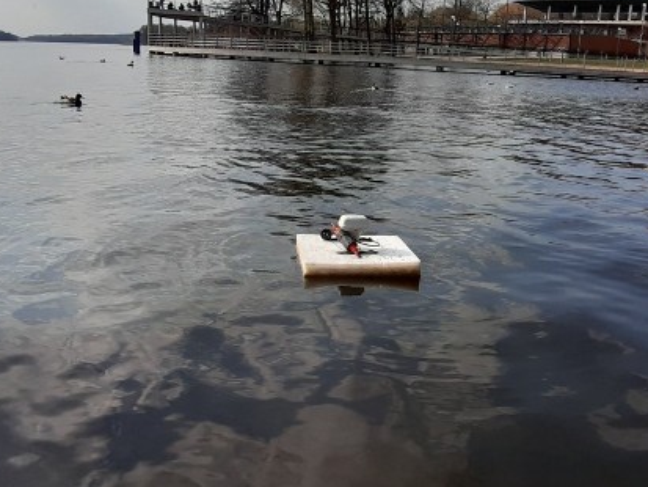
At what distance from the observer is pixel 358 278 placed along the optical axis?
8.99m

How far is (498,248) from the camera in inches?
422

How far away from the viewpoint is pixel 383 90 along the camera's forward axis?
156 feet

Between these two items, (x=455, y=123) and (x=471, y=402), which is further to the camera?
(x=455, y=123)

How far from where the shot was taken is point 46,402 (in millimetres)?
6210

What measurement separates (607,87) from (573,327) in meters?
58.5

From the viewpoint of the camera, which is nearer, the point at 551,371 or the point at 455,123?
the point at 551,371

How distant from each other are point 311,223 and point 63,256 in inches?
142

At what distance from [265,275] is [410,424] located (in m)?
3.90

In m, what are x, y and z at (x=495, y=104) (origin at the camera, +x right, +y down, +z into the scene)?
(8.90, -7.22, 39.79)

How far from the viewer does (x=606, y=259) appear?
1018cm

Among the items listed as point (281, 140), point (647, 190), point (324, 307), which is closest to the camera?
point (324, 307)

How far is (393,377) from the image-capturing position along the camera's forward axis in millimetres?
6561

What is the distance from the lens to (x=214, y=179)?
15.7m

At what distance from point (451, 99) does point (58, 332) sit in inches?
1449

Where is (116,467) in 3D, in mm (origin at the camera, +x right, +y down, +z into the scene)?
(-1361, 1477, 5321)

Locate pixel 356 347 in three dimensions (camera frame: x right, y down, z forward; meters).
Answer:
(0.31, 0.95, 7.19)

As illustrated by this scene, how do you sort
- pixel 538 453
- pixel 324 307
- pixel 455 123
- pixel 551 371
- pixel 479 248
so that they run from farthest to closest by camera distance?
1. pixel 455 123
2. pixel 479 248
3. pixel 324 307
4. pixel 551 371
5. pixel 538 453

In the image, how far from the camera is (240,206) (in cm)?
1313

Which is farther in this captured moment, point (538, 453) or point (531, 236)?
point (531, 236)

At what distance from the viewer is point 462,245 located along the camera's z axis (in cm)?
1085

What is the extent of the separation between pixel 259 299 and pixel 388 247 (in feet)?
6.39

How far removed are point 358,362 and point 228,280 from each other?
2.76 metres
